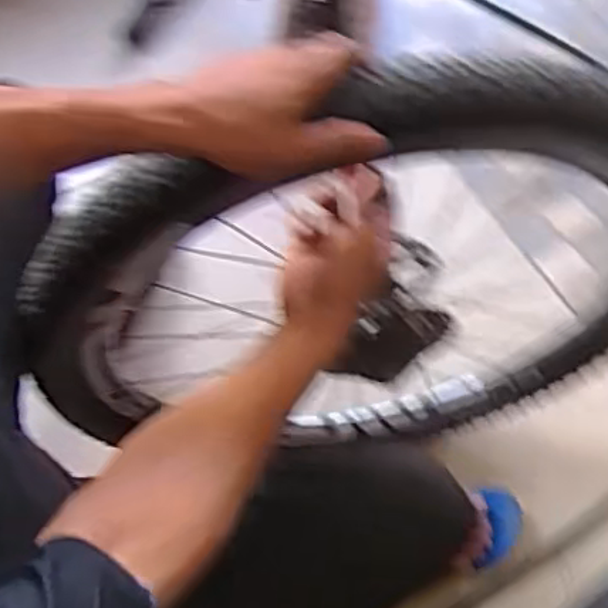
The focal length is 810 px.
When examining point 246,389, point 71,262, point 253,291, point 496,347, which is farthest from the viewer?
point 496,347

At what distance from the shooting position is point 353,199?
62.3 centimetres

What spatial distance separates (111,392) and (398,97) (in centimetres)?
45.2

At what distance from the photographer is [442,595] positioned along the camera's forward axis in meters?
1.030

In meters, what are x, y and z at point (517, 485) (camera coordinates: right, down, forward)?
(0.282, 0.238, 1.070)

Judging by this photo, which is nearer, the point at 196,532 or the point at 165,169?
the point at 196,532

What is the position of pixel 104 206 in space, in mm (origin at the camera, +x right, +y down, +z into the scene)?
(-145, -71, 586)

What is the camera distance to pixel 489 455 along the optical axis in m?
1.069

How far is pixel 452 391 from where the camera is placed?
1.038m

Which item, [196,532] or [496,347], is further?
[496,347]

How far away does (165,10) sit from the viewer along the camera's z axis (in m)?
1.466

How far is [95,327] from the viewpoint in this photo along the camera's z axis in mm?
705

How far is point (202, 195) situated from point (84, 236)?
0.321 feet

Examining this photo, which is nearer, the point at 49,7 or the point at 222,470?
the point at 222,470

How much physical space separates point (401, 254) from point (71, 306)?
344 millimetres

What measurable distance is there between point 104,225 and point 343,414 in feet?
1.781

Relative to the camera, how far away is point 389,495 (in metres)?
0.600

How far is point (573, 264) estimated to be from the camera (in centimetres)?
117.5

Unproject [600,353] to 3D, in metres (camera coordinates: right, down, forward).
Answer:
(0.362, 0.060, 0.987)

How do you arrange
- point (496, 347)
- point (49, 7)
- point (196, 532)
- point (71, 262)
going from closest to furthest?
point (196, 532) < point (71, 262) < point (496, 347) < point (49, 7)

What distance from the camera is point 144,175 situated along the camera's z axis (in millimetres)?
568

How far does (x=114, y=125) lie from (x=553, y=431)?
2.664 ft

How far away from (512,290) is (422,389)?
24.1 cm
